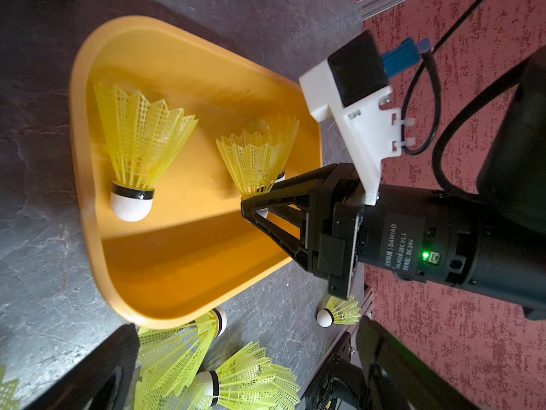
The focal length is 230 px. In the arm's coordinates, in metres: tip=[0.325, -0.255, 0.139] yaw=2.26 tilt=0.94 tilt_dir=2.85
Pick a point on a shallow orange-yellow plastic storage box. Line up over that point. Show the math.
Shallow orange-yellow plastic storage box: pixel (172, 262)
Where the gripper would land: (127, 274)
Error right in the picture ≈ 0.035 m
Error up in the picture ≈ 0.002 m
Picture right, in the arm's axes = (cos(yaw), sin(yaw)) = (cos(2.26), sin(2.26)) = (-0.636, 0.772)
Picture up, in the arm's axes = (-sin(yaw), cos(yaw)) = (-0.772, -0.636)
Move = error right × picture right + error up × picture up = 0.035 × (-0.636, 0.772) + 0.002 × (-0.772, -0.636) = (-0.024, 0.026) m
Target = tip + move = (0.325, -0.255) + (-0.024, 0.026) = (0.301, -0.229) m
Distance to move = √((-0.024)² + 0.026²) = 0.035 m
Already lined up (within 0.02 m)? 0.035 ≥ 0.02, so no
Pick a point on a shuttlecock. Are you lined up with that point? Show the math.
Shuttlecock: pixel (341, 312)
Where the gripper would land: (127, 274)
Error right in the picture ≈ 0.361 m
Error up in the picture ≈ -0.139 m
Picture right, in the arm's axes = (cos(yaw), sin(yaw)) = (cos(2.26), sin(2.26)) = (-0.636, 0.772)
Picture up, in the arm's axes = (-sin(yaw), cos(yaw)) = (-0.772, -0.636)
Move = error right × picture right + error up × picture up = 0.361 × (-0.636, 0.772) + (-0.139) × (-0.772, -0.636) = (-0.122, 0.367) m
Target = tip + move = (0.325, -0.255) + (-0.122, 0.367) = (0.203, 0.112) m
Distance to move = √((-0.122)² + 0.367²) = 0.387 m
Lined up (within 0.02 m)? 0.387 ≥ 0.02, so no
